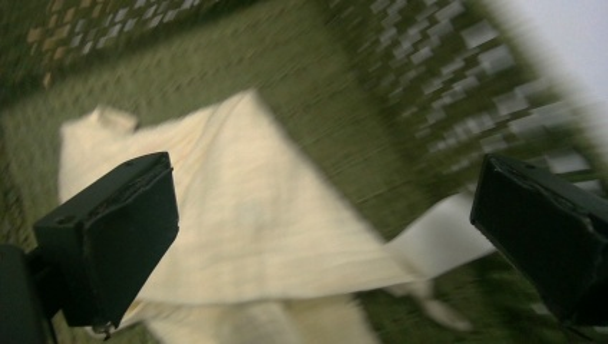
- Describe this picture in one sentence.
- A slightly blurry wrist-camera view shows a cream cloth lying crumpled in what looks like a green woven basket, with dark gripper fingers at either side.
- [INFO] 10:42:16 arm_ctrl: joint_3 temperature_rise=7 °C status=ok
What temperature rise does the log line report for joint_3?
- The log line reports a temperature rise of 7 °C for joint_3.
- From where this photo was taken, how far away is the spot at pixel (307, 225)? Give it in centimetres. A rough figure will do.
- 20cm.
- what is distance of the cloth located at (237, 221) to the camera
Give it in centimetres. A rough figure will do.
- 20cm.
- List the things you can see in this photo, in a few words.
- cream cloth, green woven basket, white piece, two dark gripper fingers
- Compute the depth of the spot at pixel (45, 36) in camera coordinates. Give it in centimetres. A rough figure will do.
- 21cm.
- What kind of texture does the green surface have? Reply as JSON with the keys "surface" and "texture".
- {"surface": "green", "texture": "woven"}
